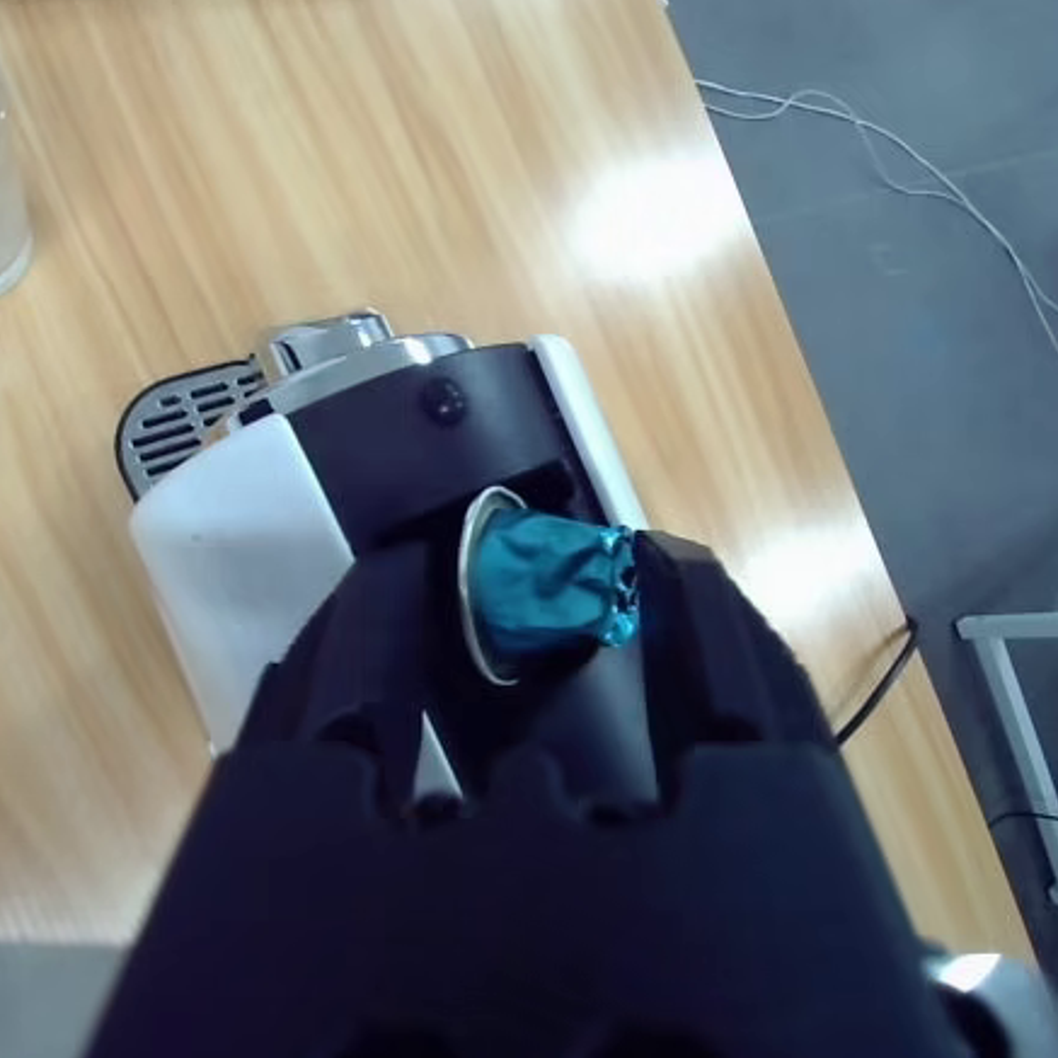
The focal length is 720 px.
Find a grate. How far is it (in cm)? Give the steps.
Pixel: (170, 415)
Endpoints: (120, 468), (231, 361)
Size in pixels = √((231 - 120)² + (468 - 361)²) = 154 px
Physical size ≈ 6.4 cm
Distance from the camera = focal length · physical size / size in pixels = 720 · 6.4 / 154 = 29.9 cm
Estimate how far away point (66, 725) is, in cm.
28.2
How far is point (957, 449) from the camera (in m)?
1.798
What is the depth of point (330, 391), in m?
0.126
